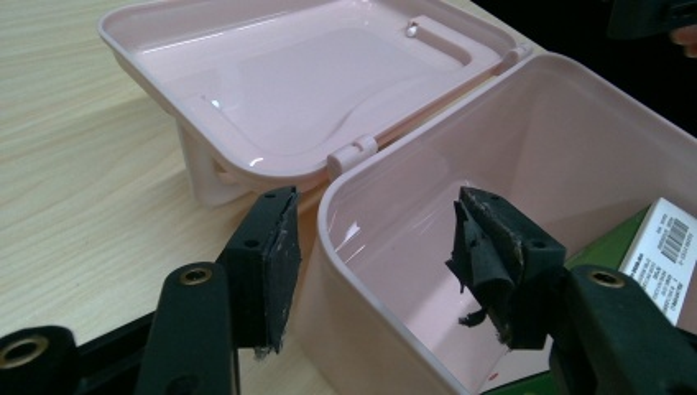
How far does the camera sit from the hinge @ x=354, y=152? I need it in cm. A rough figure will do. 13 centimetres.
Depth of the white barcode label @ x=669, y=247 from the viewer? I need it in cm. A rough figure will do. 19 centimetres.
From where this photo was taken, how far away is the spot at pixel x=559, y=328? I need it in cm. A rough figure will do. 7 centimetres.
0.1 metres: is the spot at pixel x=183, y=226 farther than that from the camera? Yes.
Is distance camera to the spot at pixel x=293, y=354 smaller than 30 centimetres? Yes.
